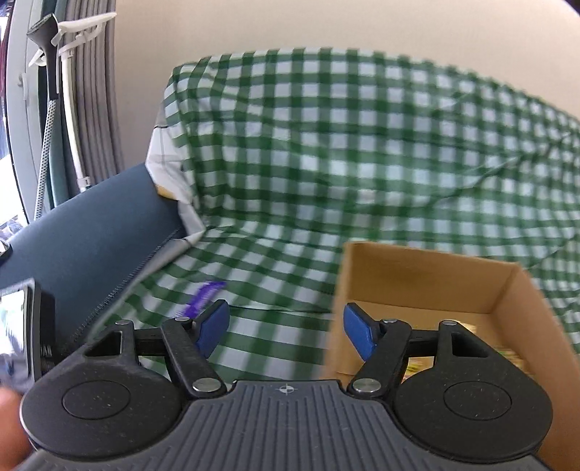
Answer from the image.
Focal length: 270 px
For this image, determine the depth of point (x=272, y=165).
About 21.4 inches.

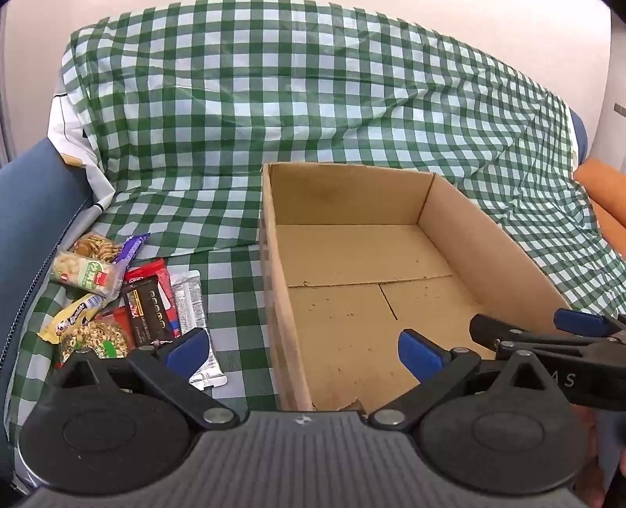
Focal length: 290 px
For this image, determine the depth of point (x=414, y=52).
About 21.7 inches.

